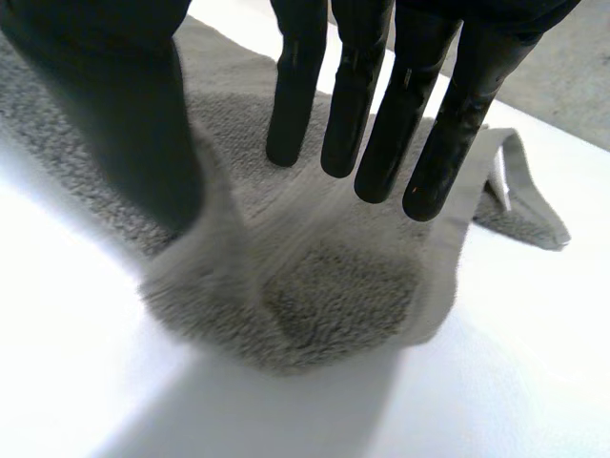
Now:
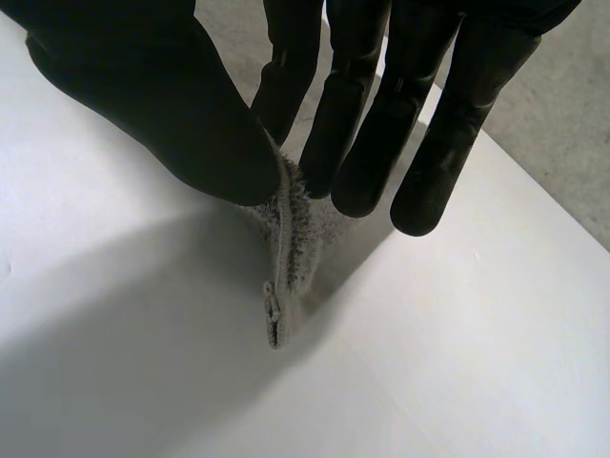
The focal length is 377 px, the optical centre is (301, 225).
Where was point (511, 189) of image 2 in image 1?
[527, 136]
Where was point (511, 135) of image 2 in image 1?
[508, 88]
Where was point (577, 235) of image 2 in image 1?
[606, 160]
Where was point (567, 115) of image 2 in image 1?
[558, 52]
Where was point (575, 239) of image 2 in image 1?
[605, 164]
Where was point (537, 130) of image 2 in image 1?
[532, 75]
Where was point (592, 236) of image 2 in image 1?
out of view
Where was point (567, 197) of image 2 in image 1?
[583, 128]
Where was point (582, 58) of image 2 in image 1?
out of view
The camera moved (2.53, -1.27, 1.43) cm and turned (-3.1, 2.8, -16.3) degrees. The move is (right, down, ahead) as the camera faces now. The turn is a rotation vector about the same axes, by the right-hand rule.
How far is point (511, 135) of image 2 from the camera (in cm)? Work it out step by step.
Match in image 1: (508, 88)
Lens distortion: small
Corrected for the turn = (508, 88) rotated by (3.1, -2.8, 16.3) degrees = (520, 130)
Shift in x = 520 - 511 = 9 px, too small to triangulate
Depth ≈ 59.1 cm
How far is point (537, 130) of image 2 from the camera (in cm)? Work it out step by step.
Match in image 1: (532, 75)
Lens distortion: small
Corrected for the turn = (532, 75) rotated by (3.1, -2.8, 16.3) degrees = (546, 124)
Shift in x = 546 - 537 = 9 px, too small to triangulate
Depth ≈ 56.9 cm
